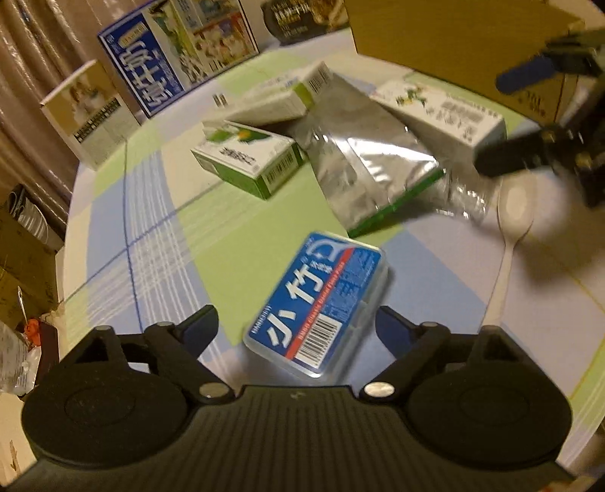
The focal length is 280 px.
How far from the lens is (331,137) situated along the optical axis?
20.1 centimetres

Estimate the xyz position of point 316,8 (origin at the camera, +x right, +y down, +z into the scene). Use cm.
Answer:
(4.1, -50.3, 45.5)

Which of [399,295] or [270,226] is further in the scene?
[270,226]

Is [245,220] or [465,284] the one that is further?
[245,220]

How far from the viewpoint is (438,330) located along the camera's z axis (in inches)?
3.49

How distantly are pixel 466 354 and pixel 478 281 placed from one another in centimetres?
9.4

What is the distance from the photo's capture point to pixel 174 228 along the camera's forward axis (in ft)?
0.876

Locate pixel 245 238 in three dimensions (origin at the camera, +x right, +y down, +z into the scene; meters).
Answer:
(-0.043, -0.003, 0.232)

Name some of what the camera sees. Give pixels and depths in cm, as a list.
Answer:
- blue case [318,303]: 14.1 cm

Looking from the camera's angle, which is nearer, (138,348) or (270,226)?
(138,348)

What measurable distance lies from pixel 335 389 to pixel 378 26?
44.1cm

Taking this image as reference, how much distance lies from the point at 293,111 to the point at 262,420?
243 millimetres

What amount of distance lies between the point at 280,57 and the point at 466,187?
1.511 feet

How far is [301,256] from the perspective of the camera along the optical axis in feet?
0.530

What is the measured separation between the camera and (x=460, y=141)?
0.479 ft

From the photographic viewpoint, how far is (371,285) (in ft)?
0.473

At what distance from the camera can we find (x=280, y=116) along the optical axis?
0.251 metres

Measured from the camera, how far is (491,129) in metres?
0.135
